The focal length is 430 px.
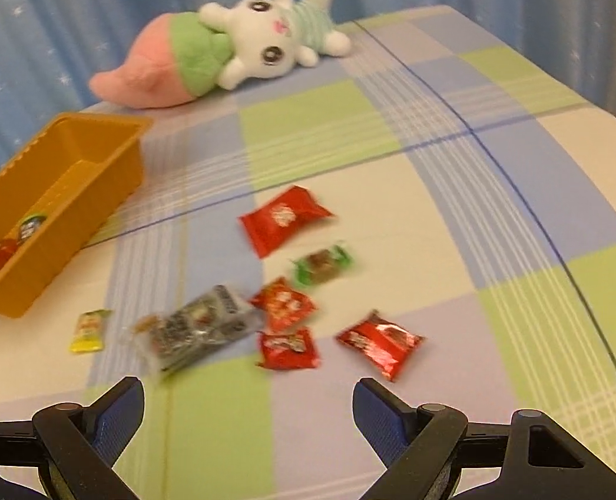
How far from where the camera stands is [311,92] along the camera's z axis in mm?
522

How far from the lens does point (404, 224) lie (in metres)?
0.339

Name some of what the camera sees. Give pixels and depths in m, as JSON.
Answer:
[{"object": "larger red pouch", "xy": [282, 219], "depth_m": 0.344}, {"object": "small red packet", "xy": [288, 348], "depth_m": 0.267}, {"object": "orange tray", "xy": [12, 285], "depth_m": 0.344}, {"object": "green-ended sweet", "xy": [322, 265], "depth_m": 0.312}, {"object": "shiny red wrapper", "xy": [380, 342], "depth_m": 0.258}, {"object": "yellow sweet", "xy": [89, 330], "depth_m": 0.322}]

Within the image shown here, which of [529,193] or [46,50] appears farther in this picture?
[46,50]

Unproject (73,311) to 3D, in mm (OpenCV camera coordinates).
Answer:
(-212, 54, 358)

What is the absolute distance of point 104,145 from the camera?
1.603ft

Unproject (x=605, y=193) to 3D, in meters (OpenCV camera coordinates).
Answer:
(0.253, -0.052, 0.309)

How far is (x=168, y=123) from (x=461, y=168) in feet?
1.272

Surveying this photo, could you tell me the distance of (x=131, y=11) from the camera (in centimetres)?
70.0

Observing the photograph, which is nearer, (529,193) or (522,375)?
(522,375)

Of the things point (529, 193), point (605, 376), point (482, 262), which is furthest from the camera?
point (529, 193)

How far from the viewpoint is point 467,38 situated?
21.54 inches

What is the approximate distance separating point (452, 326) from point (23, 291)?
0.378m

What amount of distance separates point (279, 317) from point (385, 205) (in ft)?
0.445

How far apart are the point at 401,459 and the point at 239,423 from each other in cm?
20.4

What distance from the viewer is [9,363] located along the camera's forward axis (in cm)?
33.0

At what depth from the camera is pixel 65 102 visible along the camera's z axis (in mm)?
755

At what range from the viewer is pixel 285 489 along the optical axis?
22.0cm
